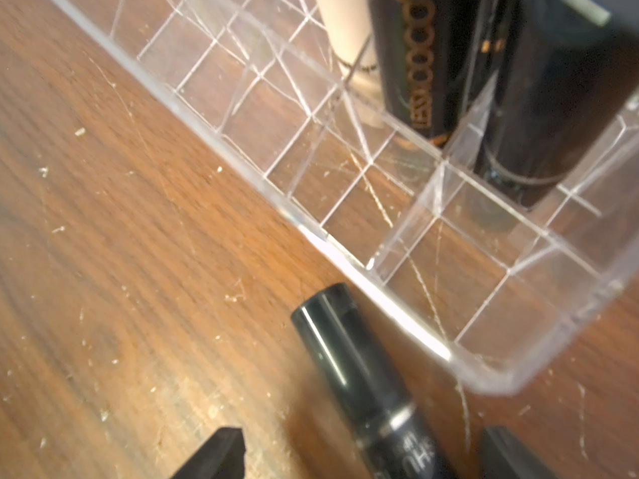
Measured across, the matte black cap at [361, 375] comes to 0.02 m.
